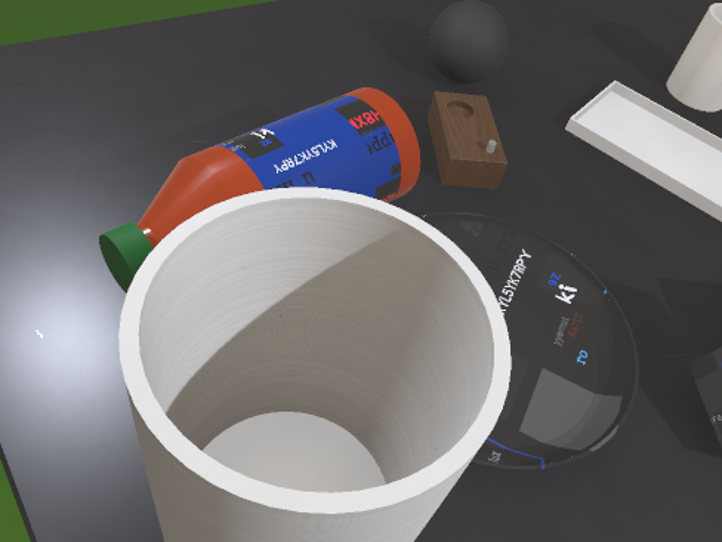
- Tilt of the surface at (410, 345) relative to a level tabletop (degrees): 89
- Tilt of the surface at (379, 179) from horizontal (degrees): 71
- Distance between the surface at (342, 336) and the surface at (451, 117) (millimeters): 224
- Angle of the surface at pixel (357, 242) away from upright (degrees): 1
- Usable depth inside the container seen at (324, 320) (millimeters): 124
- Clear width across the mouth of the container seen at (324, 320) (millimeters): 89
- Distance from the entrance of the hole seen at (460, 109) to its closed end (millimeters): 4
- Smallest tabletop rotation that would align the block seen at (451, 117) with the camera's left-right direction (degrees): 86
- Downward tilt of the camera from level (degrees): 49
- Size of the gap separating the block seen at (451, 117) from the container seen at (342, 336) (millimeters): 177
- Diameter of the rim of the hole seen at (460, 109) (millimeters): 18
